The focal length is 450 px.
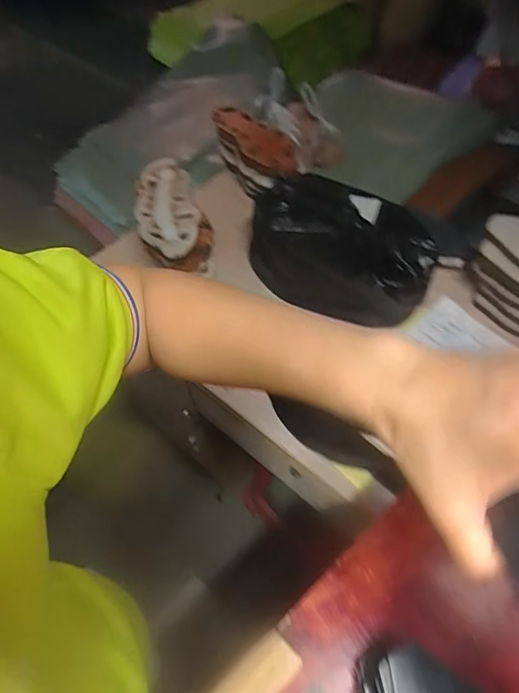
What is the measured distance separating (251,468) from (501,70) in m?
1.478

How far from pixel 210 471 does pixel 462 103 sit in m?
1.394

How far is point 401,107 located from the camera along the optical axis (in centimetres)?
139.1

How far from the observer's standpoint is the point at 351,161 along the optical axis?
1.303 metres

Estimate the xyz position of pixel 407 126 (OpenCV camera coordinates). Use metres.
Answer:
(0.429, -0.635, 1.352)

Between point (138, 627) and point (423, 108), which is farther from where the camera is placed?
point (423, 108)

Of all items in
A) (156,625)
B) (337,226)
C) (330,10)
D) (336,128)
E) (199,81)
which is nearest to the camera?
(337,226)

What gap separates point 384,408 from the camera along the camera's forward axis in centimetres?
22.9

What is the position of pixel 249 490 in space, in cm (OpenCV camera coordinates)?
(-3.0, 43.5, 132.5)

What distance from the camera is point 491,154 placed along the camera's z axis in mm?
1342

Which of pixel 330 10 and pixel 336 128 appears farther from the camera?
pixel 330 10

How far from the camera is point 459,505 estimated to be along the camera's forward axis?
204mm

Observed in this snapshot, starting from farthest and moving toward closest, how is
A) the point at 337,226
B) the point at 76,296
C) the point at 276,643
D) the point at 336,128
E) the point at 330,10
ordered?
1. the point at 330,10
2. the point at 336,128
3. the point at 337,226
4. the point at 276,643
5. the point at 76,296

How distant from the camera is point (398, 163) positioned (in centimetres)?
132.2

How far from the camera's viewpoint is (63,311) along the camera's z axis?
236mm

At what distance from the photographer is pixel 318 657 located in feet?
1.117

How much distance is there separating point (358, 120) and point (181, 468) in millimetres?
1146

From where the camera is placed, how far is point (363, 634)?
1.136 feet

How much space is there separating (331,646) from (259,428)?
0.364 meters

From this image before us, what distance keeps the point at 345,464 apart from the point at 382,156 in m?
1.015

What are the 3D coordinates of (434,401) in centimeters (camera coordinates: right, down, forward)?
(8.3, 2.7, 21.4)

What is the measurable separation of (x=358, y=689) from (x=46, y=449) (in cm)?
29.1

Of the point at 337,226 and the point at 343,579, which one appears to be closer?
the point at 343,579
